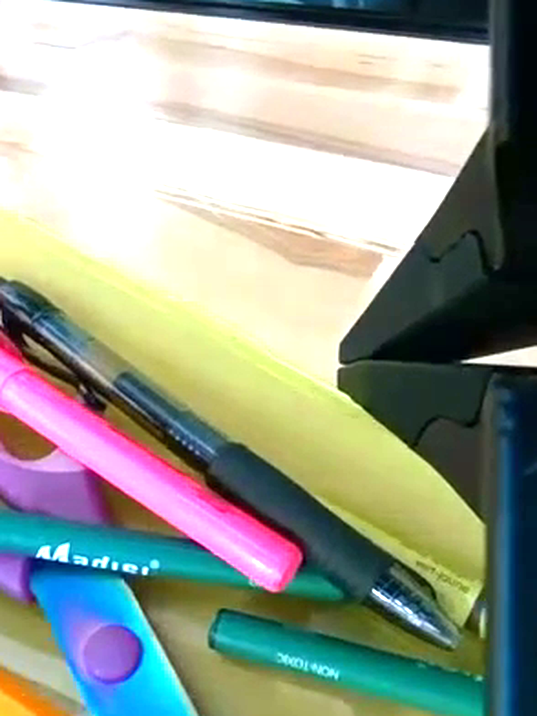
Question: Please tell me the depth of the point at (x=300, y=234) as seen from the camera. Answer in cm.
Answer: The point at (x=300, y=234) lies at roughly 19.4 cm from the camera.

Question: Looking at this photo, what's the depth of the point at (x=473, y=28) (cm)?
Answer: In this image, the depth of the point at (x=473, y=28) is roughly 27.1 cm.

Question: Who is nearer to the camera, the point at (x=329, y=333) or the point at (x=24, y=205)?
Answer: Of the point at (x=329, y=333) and the point at (x=24, y=205), nearest the camera position is the point at (x=329, y=333).

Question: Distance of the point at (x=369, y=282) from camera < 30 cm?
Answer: yes

